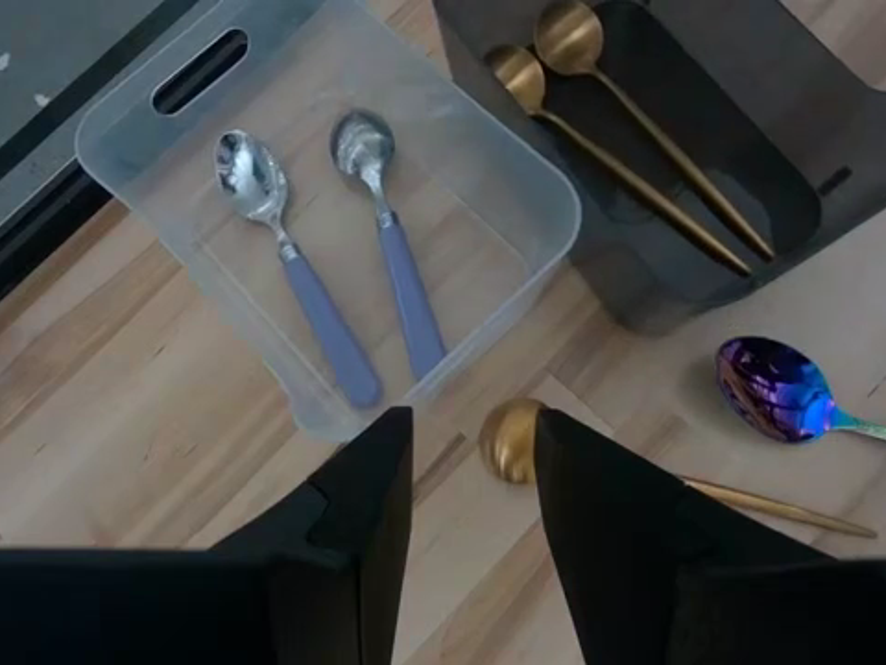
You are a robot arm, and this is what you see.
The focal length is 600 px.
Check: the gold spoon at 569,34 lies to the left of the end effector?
no
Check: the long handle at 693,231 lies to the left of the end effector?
no
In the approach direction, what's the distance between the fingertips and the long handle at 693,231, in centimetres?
Approximately 20.5 cm.
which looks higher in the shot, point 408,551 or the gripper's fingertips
In the shot, the gripper's fingertips appear higher than point 408,551.
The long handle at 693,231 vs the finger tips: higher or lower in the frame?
The long handle at 693,231 is higher in the frame.
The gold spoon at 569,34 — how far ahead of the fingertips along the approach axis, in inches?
Close to 10.2 in.
